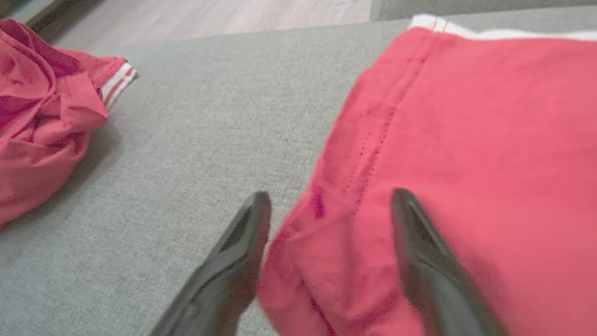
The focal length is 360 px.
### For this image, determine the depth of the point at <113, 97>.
Depth: 340mm.

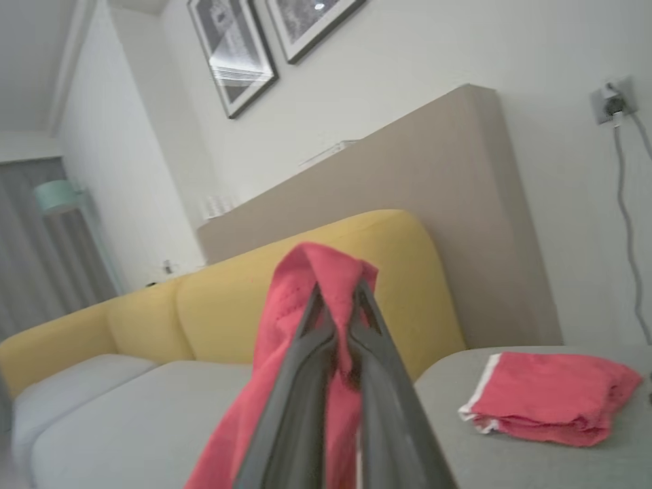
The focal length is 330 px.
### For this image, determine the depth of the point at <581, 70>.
Depth: 858mm.

